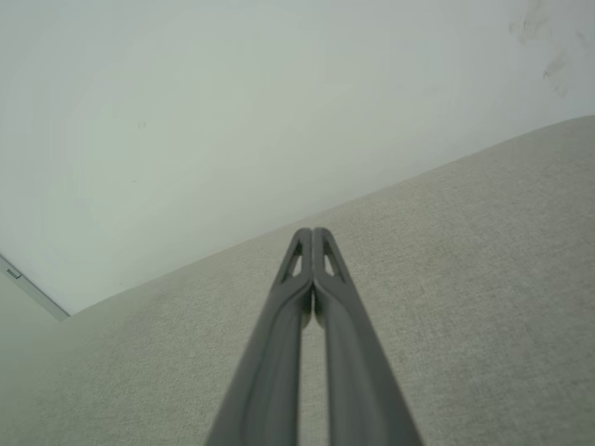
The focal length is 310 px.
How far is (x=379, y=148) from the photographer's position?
59.5 centimetres

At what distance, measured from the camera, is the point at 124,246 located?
80.3 cm

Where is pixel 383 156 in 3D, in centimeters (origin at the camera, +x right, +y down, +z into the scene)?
(17.4, -13.5, 60.1)

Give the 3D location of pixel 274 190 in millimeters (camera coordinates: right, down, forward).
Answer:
(-51, -72, 665)

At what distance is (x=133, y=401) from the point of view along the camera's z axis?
0.299 meters

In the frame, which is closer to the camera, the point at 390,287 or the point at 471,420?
the point at 471,420

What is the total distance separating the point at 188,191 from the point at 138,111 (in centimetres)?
18.8

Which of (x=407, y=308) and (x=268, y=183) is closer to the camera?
(x=407, y=308)

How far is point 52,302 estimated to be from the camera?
3.144ft

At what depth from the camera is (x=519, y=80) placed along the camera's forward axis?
503 millimetres

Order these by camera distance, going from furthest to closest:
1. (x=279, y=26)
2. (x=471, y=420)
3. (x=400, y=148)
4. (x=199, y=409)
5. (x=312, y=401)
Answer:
(x=400, y=148) → (x=279, y=26) → (x=199, y=409) → (x=312, y=401) → (x=471, y=420)

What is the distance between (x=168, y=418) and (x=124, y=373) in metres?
0.119

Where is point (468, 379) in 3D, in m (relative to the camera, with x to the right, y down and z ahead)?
(0.104, 0.095, 0.178)

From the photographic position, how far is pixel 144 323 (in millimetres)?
425

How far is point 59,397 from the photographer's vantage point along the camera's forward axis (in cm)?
36.6

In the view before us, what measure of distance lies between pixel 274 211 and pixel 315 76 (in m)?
0.294

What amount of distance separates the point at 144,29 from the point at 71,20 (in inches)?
5.58

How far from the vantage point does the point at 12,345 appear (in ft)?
2.714

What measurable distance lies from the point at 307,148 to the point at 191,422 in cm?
49.3

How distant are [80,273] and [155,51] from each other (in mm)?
671

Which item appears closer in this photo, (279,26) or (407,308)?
(407,308)

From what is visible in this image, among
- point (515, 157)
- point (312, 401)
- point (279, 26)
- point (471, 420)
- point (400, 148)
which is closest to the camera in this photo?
point (471, 420)

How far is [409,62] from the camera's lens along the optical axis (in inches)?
20.22
